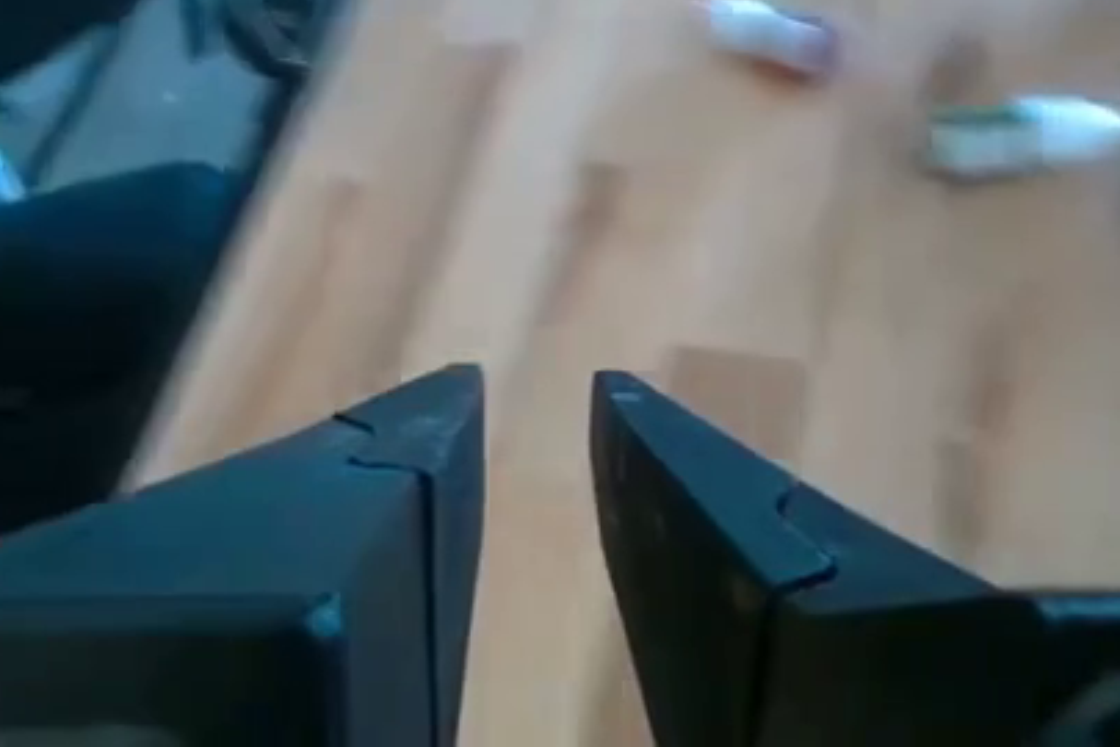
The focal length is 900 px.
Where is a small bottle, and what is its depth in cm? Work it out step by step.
Pixel: (1027, 136)
Endpoints: (1026, 97), (1037, 171)
Apparent size = sqrt((1037 - 1026)**2 + (171 - 97)**2) = 75 px
Actual size ~ 2.1 cm
Depth = focal length * actual size / apparent size = 900 * 2.1 / 75 = 25.2 cm
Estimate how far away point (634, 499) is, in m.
0.086
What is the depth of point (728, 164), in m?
0.293
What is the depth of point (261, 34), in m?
0.377
